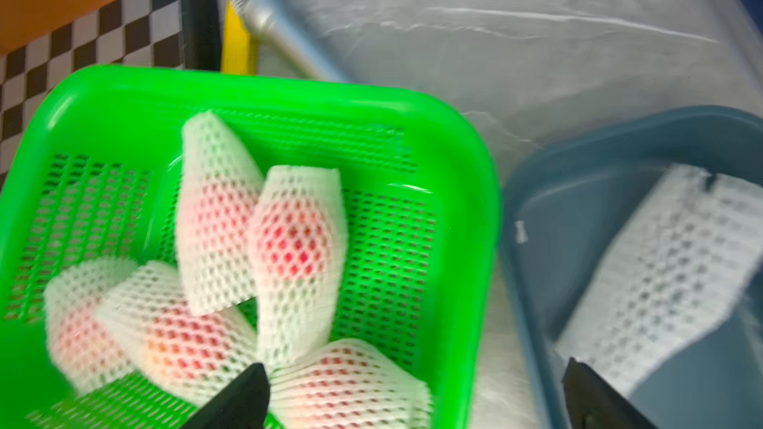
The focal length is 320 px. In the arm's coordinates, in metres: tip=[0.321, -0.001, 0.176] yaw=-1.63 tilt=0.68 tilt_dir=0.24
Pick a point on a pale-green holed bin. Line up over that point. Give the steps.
Pale-green holed bin: pixel (92, 182)
Going straight down, the gripper lands at: (450, 333)
Error right in the image ≈ -0.329 m
Error up in the image ≈ 0.098 m
Image right, in the arm's axes = (cos(yaw), sin(yaw)) = (cos(-1.63), sin(-1.63)) = (-0.059, -0.998)
Image up, in the arm's axes = (-sin(yaw), cos(yaw)) = (0.998, -0.059)
Move = error right × image right + error up × image up = -0.329 × (-0.059, -0.998) + 0.098 × (0.998, -0.059) = (0.117, 0.323) m
Goal = tip + move = (0.321, -0.001) + (0.117, 0.323) = (0.438, 0.322) m
Length of the move = √(0.117² + 0.323²) = 0.344 m
Lined up before the move (within 0.02 m)? 0.344 ≥ 0.02, so no
